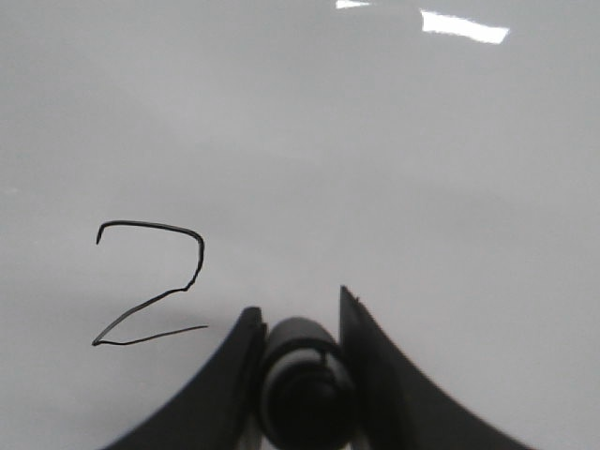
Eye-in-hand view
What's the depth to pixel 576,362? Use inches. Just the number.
9

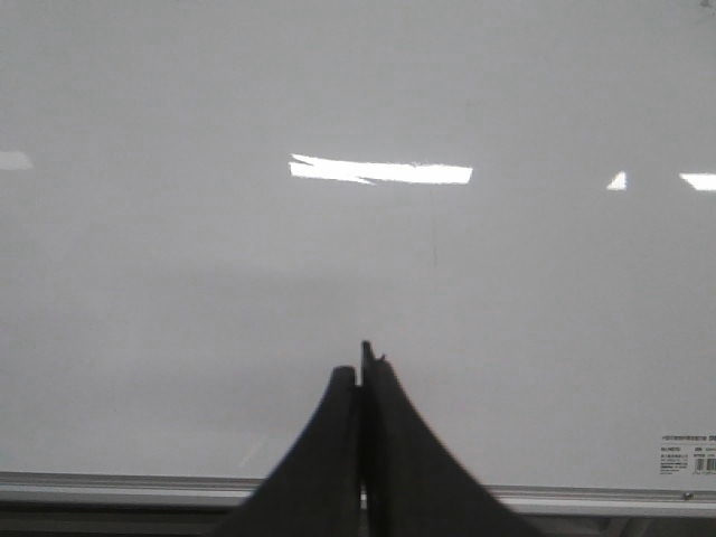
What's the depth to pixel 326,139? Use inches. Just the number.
13

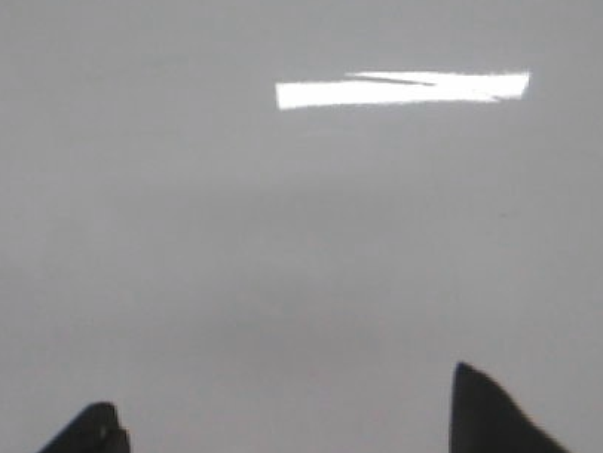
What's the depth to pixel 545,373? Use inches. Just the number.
15

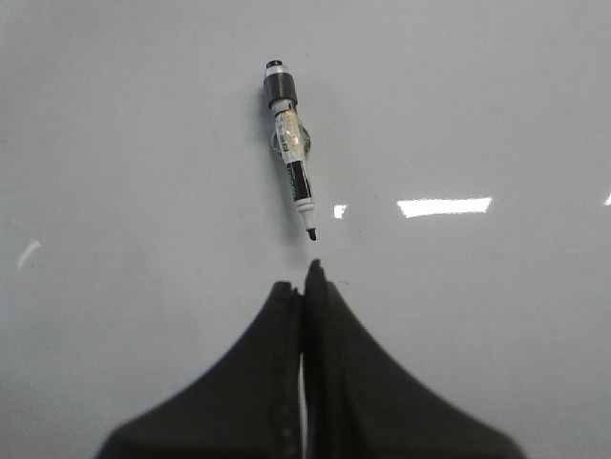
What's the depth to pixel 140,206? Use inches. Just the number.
14

